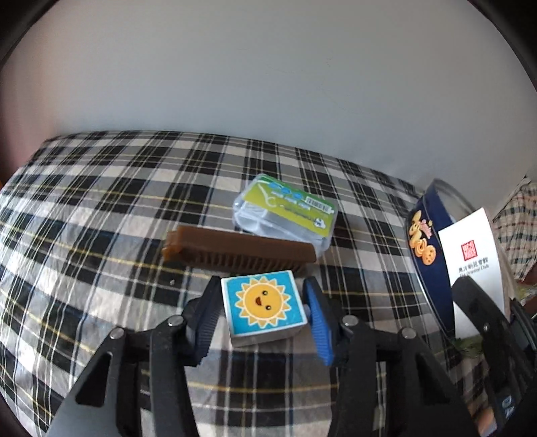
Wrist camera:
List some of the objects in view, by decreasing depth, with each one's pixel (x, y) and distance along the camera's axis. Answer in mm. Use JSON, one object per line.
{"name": "clear plastic box", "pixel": [269, 206], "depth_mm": 152}
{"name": "brown brush", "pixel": [231, 252], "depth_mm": 119}

